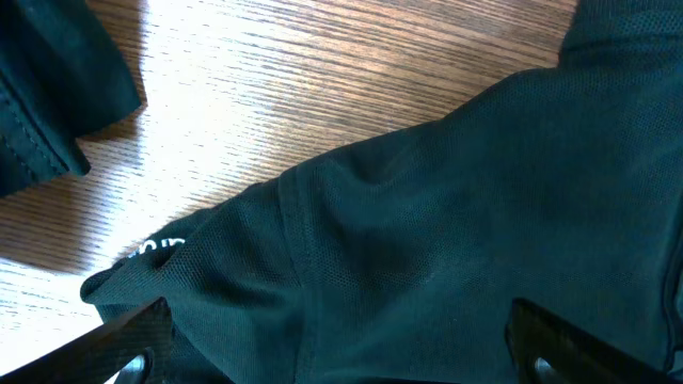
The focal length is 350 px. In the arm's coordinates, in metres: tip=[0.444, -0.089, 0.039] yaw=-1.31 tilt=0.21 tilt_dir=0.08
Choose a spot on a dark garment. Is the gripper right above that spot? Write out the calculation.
Dark garment: at (345, 278)
Where the gripper would land: (336, 271)
Error right in the picture: about 0.003 m
Error up in the picture: about -0.003 m
Picture right, in the arm's axes = (cos(yaw), sin(yaw)) = (cos(-1.31), sin(-1.31)) = (0.258, -0.966)
Picture up, in the arm's axes = (-sin(yaw), cos(yaw)) = (0.966, 0.258)
Move = error right * picture right + error up * picture up = 0.003 * (0.258, -0.966) + (-0.003) * (0.966, 0.258) = (-0.002, -0.004) m
Target = tip + move = (0.444, -0.089) + (-0.002, -0.004) = (0.442, -0.093) m
Distance to move = sqrt((-0.002)^2 + (-0.004)^2) = 0.004 m
Lined up (within 0.02 m)? 0.004 < 0.02, so yes
